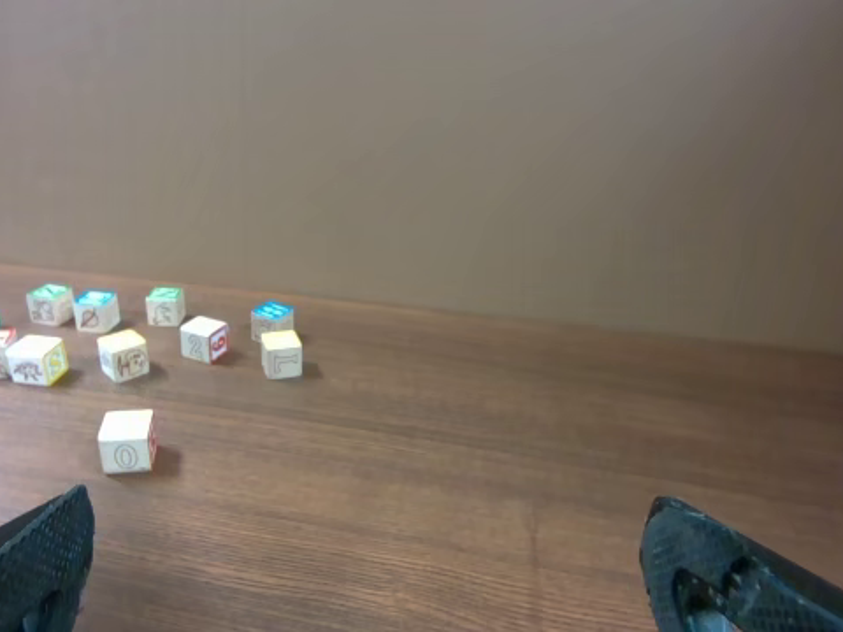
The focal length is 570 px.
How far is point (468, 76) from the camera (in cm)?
53.6
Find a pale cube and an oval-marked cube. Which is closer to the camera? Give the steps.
Pale cube: pixel (125, 438), depth ≈ 35.9 cm
Oval-marked cube: pixel (36, 359), depth ≈ 44.6 cm
Comparison: 35.9 < 44.6
Closer to the camera: pale cube
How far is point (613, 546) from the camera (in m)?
0.337
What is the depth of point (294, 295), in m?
0.653
